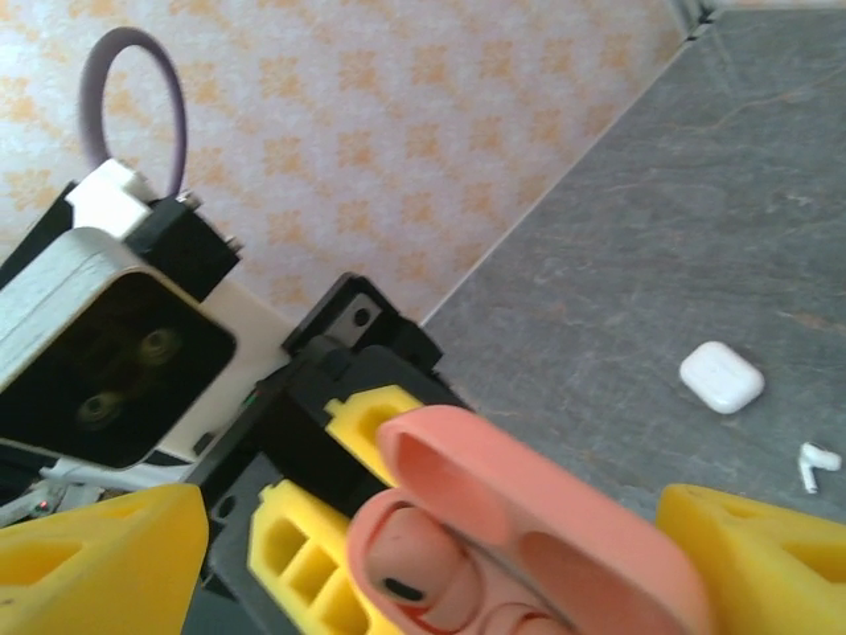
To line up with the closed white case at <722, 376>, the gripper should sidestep right.
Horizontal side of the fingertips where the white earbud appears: right
